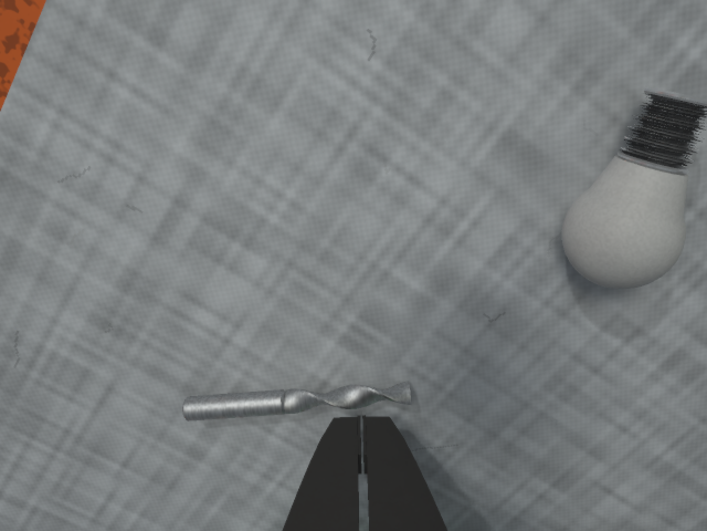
Query: how far apart the point at (70, 478) and the bulb at (637, 199)
Result: roughly 20.6 cm
Query: Work out how far the bulb at (637, 199) is from the camera's viewpoint.
Result: roughly 12.4 cm
Query: Depth to the point at (518, 414), please.
Result: roughly 17.9 cm
Query: what is distance of the point at (485, 276) to the camera
Result: roughly 15.9 cm
Query: Which is at a greater distance from the camera, the point at (70, 478) or the point at (365, 279)?
Result: the point at (70, 478)
